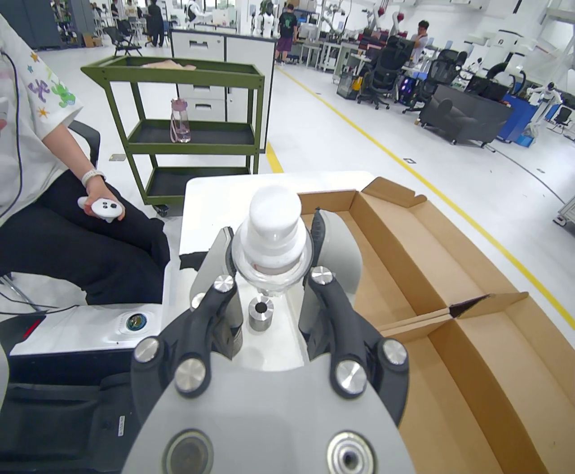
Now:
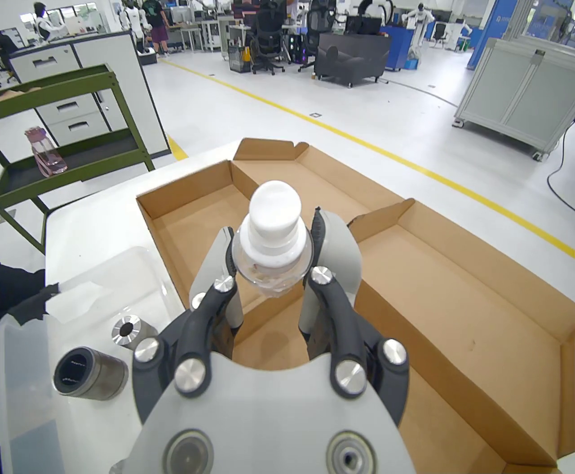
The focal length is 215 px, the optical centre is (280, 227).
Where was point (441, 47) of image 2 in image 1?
[560, 132]
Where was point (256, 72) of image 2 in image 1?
[361, 102]
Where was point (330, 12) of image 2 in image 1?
[457, 67]
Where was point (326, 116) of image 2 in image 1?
[420, 165]
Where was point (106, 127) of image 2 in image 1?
[224, 116]
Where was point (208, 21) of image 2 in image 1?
[331, 43]
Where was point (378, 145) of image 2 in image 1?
[468, 212]
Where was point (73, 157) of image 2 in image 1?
[198, 132]
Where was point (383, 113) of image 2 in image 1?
[481, 181]
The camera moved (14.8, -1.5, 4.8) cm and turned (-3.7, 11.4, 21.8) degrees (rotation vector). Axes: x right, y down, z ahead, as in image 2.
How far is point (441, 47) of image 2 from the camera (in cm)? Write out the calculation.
Match in image 1: (560, 132)
Lens distortion: too large to triangulate
Estimated depth ~ 435.2 cm
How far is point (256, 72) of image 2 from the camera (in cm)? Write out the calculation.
Match in image 1: (361, 102)
Lens distortion: small
Corrected for the turn = (361, 102) rotated by (3.7, -11.4, -21.8) degrees = (264, 74)
Parallax in x = 264 - 256 = 8 px, too small to triangulate
Estimated depth ~ 368.5 cm
